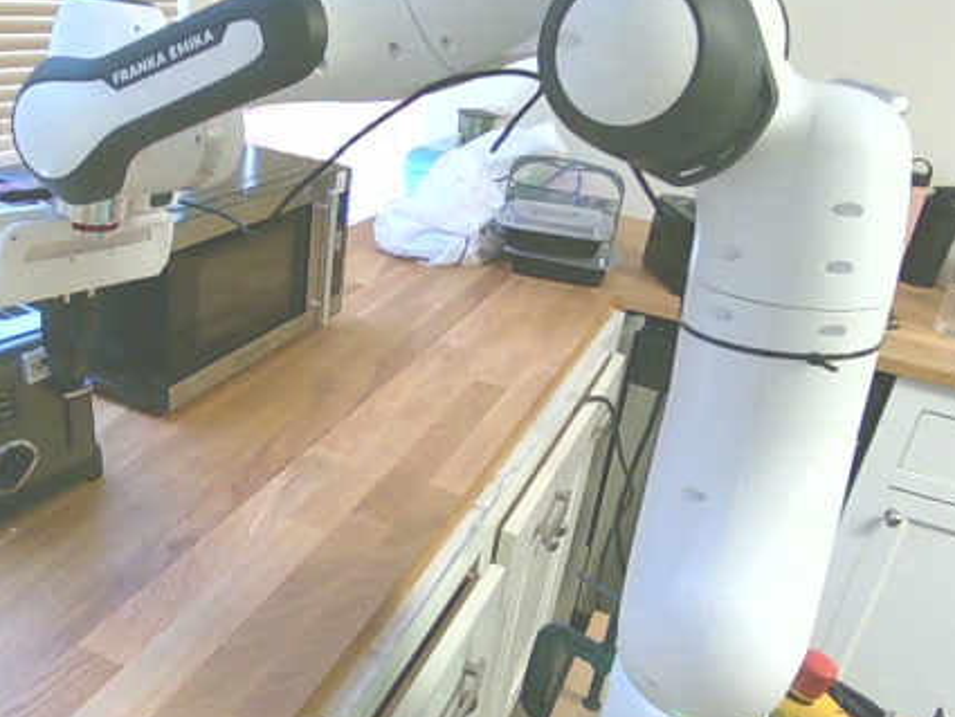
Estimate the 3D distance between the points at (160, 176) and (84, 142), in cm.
7.2
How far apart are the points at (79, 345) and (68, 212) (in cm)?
15.1
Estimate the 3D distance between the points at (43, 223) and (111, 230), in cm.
6.2
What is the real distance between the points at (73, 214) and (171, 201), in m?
0.106
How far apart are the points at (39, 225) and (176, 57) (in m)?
0.248
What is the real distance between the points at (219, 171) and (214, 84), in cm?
16.0
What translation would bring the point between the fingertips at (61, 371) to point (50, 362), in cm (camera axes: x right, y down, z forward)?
-0.7, -0.8, -1.0
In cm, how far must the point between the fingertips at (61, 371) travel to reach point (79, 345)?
3.6
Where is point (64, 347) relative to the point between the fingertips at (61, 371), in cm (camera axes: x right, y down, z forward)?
1.3, -2.3, -2.9
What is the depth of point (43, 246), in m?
0.751
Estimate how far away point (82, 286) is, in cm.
80.6
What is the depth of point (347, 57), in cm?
53.8
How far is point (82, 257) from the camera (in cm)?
78.8
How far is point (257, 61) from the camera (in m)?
0.536
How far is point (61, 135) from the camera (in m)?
0.596
